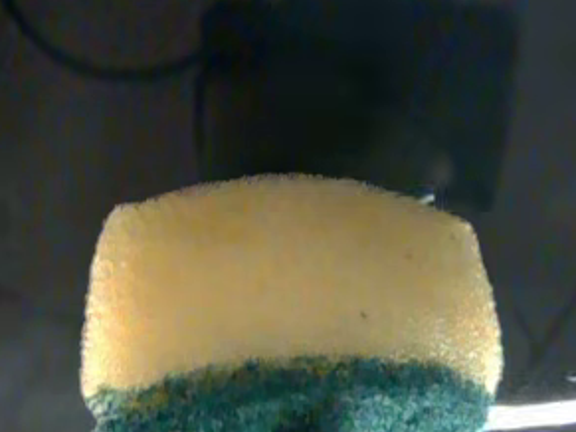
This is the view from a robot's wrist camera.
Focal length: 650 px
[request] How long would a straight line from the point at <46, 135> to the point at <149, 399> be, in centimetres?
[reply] 6.3
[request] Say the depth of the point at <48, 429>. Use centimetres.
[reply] 15.3
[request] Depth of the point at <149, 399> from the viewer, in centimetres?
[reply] 7.3
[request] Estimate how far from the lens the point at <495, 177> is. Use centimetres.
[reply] 11.1
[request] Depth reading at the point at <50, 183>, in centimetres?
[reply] 12.2
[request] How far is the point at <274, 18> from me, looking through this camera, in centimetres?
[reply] 10.2
